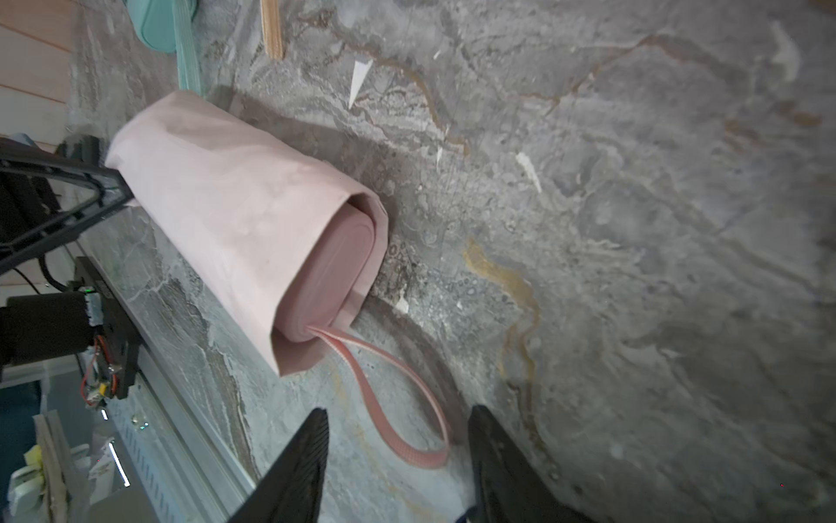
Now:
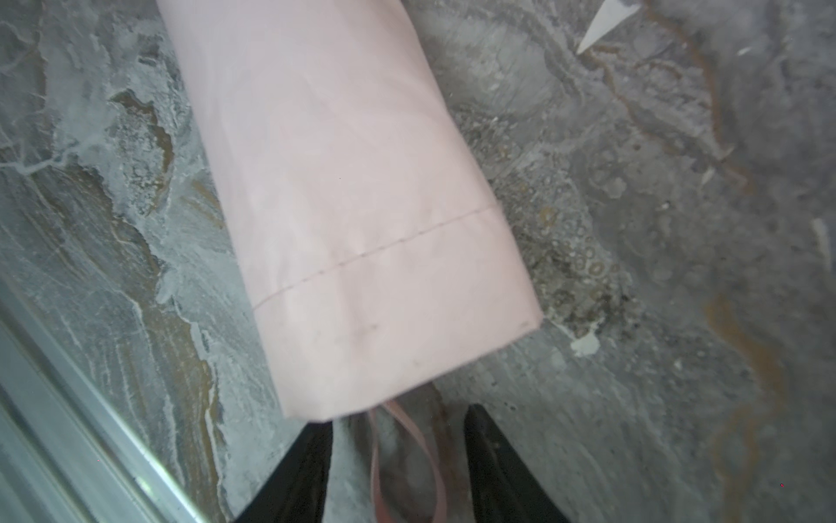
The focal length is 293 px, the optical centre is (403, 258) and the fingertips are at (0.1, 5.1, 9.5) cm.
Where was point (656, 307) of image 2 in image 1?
[434, 264]
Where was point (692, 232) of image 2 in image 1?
[441, 200]
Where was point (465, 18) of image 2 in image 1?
[294, 118]
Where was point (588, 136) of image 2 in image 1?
[367, 160]
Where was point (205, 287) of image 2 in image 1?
[224, 330]
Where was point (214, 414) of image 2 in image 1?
[241, 408]
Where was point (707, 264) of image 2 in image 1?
[456, 220]
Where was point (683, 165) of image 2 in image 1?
[423, 154]
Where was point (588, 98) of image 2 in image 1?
[361, 135]
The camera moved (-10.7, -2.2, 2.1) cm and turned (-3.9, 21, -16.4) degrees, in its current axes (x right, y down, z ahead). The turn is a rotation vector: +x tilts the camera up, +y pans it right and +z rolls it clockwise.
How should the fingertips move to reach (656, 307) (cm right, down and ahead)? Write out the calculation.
Same point in image 1: (434, 264)
Lens distortion: small
Without the rotation = (434, 264) rotated by (3.9, -21, 16.4) degrees = (326, 237)
Disparity in x = 326 − 656 = -330 px
Pixels from centre = 326 − 403 = -77 px
Depth = (focal length × move right − pixels from centre × move ahead) / disparity = (293 × (-10.7) − (-77) × 2.1) / (-330) = (-3135.1 − (-161.7)) / (-330) = -2973.4 / (-330) = 9.0 cm
Right of the camera ≈ 7.9 cm
Down from the camera ≈ 1.4 cm
From the fingertips = (right, down, depth) − fingertips = (7.9, 1.4, 9.0) − (0.1, 5.1, 9.5) = (7.8, -3.7, -0.5) cm
If I closed now, would that point be between the fingertips? no
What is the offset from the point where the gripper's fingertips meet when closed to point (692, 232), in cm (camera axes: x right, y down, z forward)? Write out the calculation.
Same point in image 1: (441, 200)
Lens distortion: small
Without the rotation = (441, 200) rotated by (3.9, -21, 16.4) degrees = (352, 176)
Disparity in x = 352 − 692 = -340 px
Pixels from centre = 352 − 403 = -51 px
Depth = (focal length × move right − pixels from centre × move ahead) / disparity = (293 × (-10.7) − (-51) × 2.1) / (-340) = (-3135.1 − (-107.1)) / (-340) = -3028 / (-340) = 8.9 cm
Right of the camera = (x − centre x) × depth / focal length = (692 − 403) × 8.9 / 293 = 8.8 cm
Down from the camera = (y − centre y) × depth / focal length = (232 − 258) × 8.9 / 293 = -0.8 cm
From the fingertips = (right, down, depth) − fingertips = (8.8, -0.8, 8.9) − (0.1, 5.1, 9.5) = (8.7, -5.9, -0.6) cm
If I closed now, would that point be between the fingertips? no
